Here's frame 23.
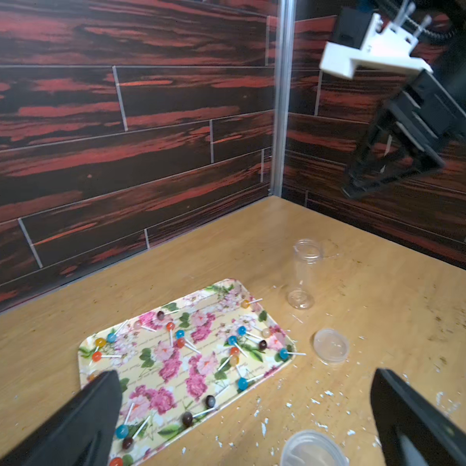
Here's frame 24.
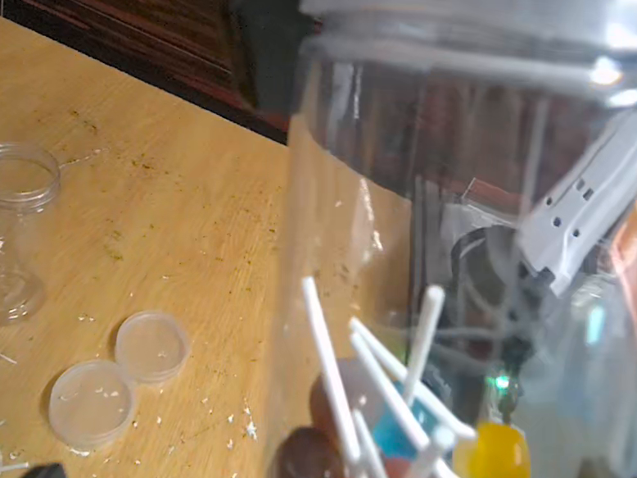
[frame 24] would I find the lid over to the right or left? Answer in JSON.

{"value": "left"}

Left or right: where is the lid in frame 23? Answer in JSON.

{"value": "right"}

